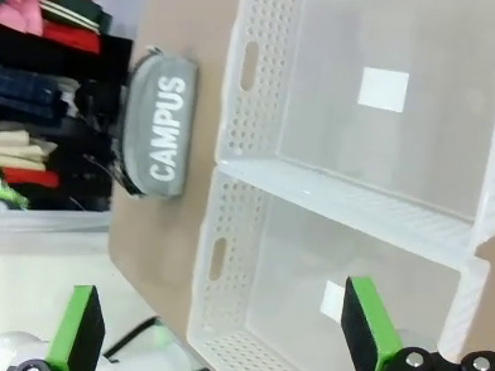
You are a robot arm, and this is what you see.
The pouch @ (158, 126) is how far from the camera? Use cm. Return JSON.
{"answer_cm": 65.0}
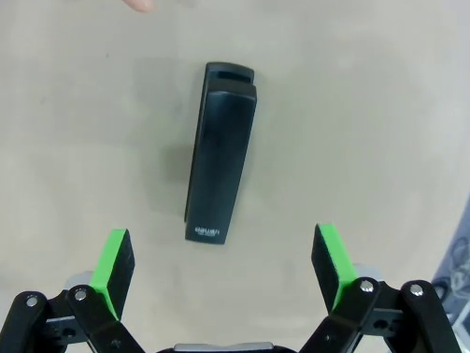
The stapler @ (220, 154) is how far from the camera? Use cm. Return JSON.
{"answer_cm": 18.9}
